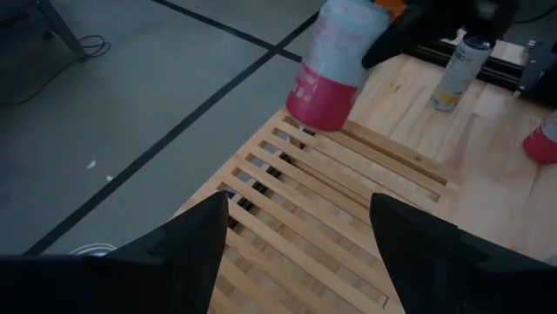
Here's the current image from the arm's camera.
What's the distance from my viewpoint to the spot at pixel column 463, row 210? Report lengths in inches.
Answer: 19.2 inches, roughly.
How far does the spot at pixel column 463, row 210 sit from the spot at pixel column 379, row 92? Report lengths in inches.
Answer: It comes to 12.4 inches.
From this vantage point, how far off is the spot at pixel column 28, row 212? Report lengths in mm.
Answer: Depth: 1484 millimeters.
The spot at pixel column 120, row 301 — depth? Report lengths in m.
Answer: Maybe 0.043 meters.
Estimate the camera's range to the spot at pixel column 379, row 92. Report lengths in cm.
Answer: I'd say 66.2 centimeters.
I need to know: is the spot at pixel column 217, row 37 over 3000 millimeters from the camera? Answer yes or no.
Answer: no
